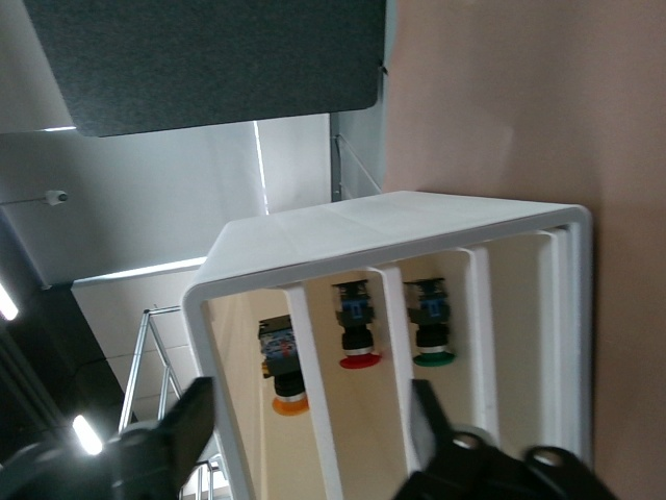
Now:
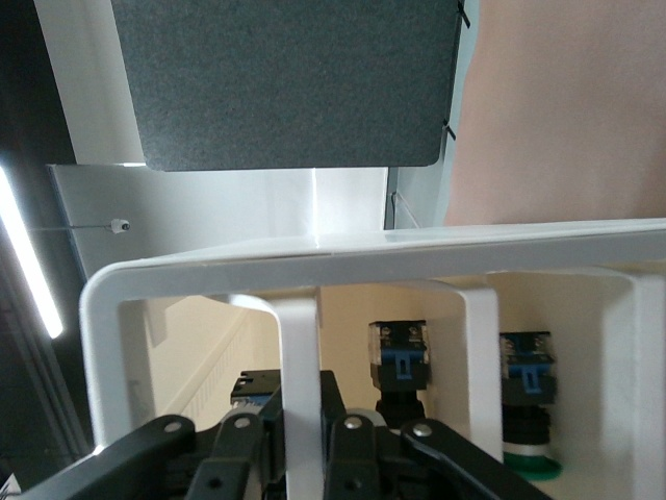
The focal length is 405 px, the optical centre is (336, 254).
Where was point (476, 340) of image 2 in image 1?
[391, 295]
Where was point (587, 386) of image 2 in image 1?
[462, 309]
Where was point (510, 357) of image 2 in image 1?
[421, 297]
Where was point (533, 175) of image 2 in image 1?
[442, 154]
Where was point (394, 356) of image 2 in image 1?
[350, 305]
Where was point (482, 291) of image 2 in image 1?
[392, 268]
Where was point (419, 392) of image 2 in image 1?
[368, 324]
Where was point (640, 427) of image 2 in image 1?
[481, 327]
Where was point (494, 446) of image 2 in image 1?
[406, 348]
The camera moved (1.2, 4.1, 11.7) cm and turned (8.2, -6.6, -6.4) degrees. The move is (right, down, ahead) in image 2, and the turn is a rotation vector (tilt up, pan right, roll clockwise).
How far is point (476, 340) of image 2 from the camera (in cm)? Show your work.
Same point in image 1: (391, 295)
Lens distortion: small
Corrected for the turn = (391, 295) rotated by (-8.2, 6.6, 6.4) degrees = (433, 365)
Disparity in x = 433 - 476 = -43 px
Pixels from centre = 433 - 336 = 97 px
Depth = (focal length · move right - pixels from centre · move ahead) / disparity = (405 · 1.2 - 97 · 11.7) / (-43) = (486 - 1134.9) / (-43) = -648.9 / (-43) = 15.1 cm
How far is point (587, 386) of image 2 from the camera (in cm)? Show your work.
Same point in image 1: (462, 309)
Lens distortion: small
Corrected for the turn = (462, 309) rotated by (-8.2, 6.6, 6.4) degrees = (510, 391)
Disparity in x = 510 - 587 = -77 px
Pixels from centre = 510 - 336 = 174 px
Depth = (focal length · move right - pixels from centre · move ahead) / disparity = (405 · 1.2 - 174 · 11.7) / (-77) = (486 - 2035.8) / (-77) = -1549.8 / (-77) = 20.1 cm
